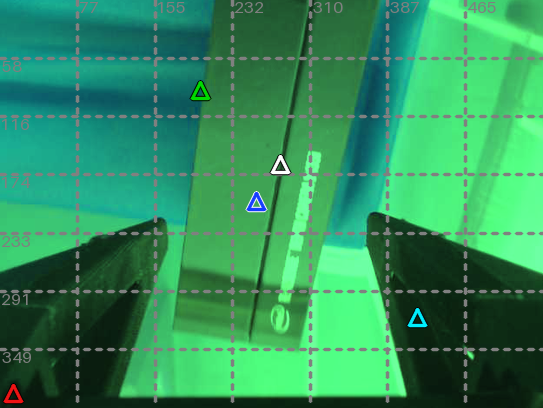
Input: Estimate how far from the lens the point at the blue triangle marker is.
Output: 213 mm.
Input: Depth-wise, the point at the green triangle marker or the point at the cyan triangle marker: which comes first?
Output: The point at the cyan triangle marker.
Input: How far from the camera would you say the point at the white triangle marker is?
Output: 207 mm.
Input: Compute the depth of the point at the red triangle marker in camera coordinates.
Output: 77 mm.
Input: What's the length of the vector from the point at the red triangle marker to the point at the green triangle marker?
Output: 243 mm.
